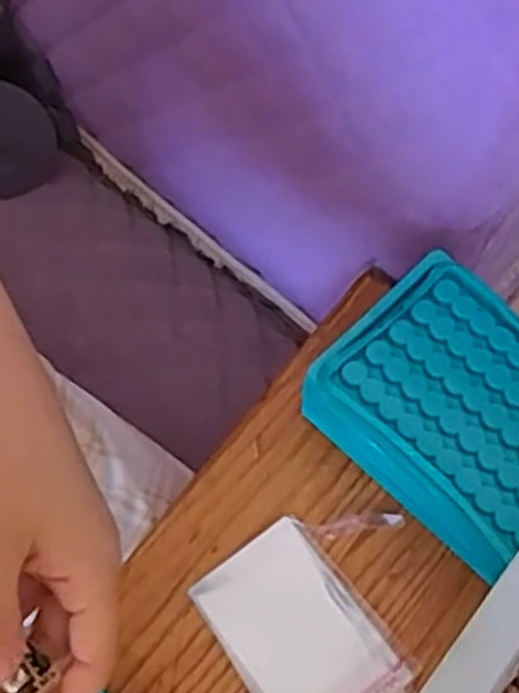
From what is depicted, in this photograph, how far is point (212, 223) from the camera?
1.955ft

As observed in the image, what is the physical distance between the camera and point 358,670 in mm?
410

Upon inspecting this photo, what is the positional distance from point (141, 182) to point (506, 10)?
1.057 ft

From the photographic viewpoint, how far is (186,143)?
1.797ft

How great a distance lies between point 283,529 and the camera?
436 mm

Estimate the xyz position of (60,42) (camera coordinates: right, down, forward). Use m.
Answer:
(-0.127, -0.193, 0.572)

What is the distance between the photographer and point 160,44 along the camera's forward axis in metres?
0.499

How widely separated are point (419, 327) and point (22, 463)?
20.1cm

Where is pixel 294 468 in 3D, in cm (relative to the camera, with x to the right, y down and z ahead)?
(1.8, 6.2, 44.9)

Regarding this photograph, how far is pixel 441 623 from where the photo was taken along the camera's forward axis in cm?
42.4

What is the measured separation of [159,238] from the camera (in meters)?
0.622

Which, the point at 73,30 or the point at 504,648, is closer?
the point at 504,648

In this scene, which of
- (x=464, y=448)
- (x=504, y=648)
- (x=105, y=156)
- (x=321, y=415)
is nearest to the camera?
(x=504, y=648)

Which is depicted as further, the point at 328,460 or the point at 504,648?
the point at 328,460

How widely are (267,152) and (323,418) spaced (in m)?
0.157

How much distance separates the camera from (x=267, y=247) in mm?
569

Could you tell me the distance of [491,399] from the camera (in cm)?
40.4

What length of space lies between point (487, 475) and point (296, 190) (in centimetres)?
19.8

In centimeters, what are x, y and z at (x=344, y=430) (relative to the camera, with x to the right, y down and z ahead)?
(4.1, 4.1, 42.8)

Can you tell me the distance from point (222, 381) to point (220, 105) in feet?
0.569

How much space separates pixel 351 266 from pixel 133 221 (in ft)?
0.595

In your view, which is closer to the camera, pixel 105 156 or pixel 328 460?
pixel 328 460

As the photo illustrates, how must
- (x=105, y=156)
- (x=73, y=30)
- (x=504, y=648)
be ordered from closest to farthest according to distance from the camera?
(x=504, y=648) < (x=73, y=30) < (x=105, y=156)
